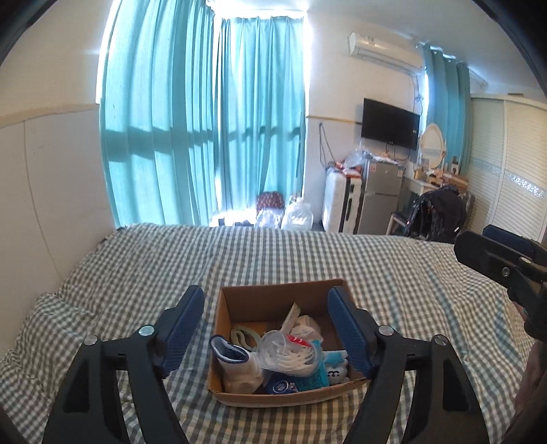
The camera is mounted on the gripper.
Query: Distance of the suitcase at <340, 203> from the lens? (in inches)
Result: It's about 70.6 inches away.
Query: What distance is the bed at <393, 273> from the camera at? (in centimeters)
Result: I'd say 46.7 centimeters.
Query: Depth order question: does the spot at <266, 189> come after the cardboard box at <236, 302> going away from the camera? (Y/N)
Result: Y
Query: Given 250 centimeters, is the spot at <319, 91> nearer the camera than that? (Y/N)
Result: Y
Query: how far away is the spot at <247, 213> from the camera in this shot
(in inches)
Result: Roughly 94.7 inches.
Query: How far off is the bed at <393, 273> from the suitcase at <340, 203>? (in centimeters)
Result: Around 142.1 centimeters.
